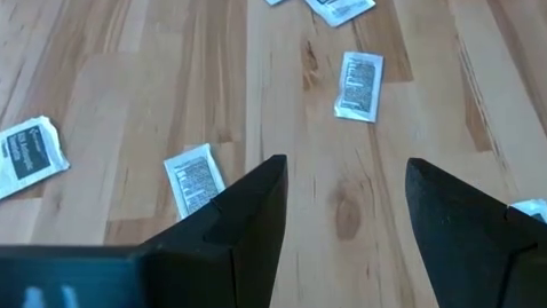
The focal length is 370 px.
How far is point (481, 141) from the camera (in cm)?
26.8
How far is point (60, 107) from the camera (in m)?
0.274
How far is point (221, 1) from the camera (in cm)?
33.3
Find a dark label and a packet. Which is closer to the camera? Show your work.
Dark label: at (29, 157), depth ≈ 25.1 cm
Packet: at (357, 102), depth ≈ 28.1 cm
Depths: 25.1 < 28.1
Closer: dark label
